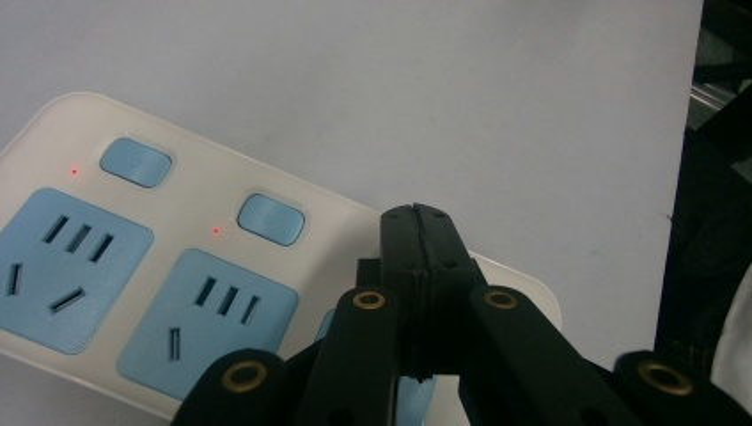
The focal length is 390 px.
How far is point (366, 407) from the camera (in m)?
0.046
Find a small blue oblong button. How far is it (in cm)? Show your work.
Location: (270, 219)
Edge pixels: (243, 208), (299, 231)
Size in pixels = √((299 − 243)² + (231 − 208)²) = 61 px
Real size ≈ 1.7 cm
Depth = focal length × real size ÷ size in pixels = 390 × 1.7 ÷ 61 = 10.9 cm
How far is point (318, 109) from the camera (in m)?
0.160
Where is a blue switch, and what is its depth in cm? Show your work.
Location: (133, 162)
Edge pixels: (107, 150), (164, 175)
Size in pixels = √((164 − 107)² + (175 − 150)²) = 62 px
Real size ≈ 1.8 cm
Depth = focal length × real size ÷ size in pixels = 390 × 1.8 ÷ 62 = 11.3 cm
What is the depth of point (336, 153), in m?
0.155
